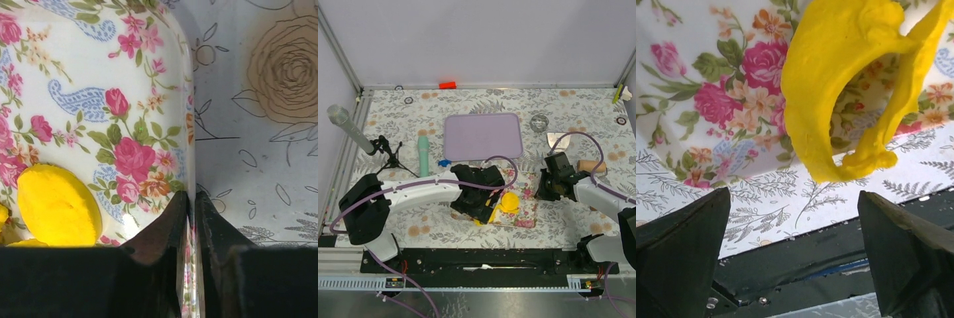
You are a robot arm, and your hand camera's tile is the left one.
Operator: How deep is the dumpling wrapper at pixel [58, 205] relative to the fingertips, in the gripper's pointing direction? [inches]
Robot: 0.3 in
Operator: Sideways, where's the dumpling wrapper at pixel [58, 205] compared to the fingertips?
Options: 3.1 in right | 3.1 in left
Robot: 3.1 in left
